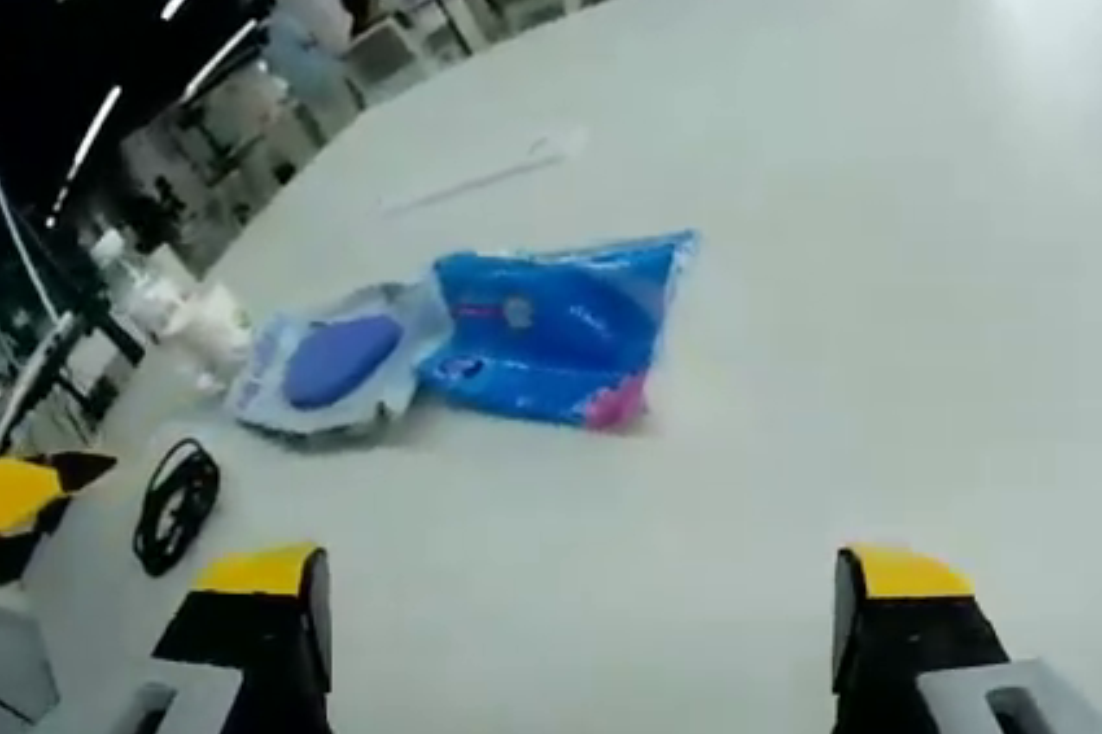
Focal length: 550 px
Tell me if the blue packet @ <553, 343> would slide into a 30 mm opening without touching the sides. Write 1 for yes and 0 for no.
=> 0
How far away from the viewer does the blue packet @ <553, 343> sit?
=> Approximately 9.9 in.
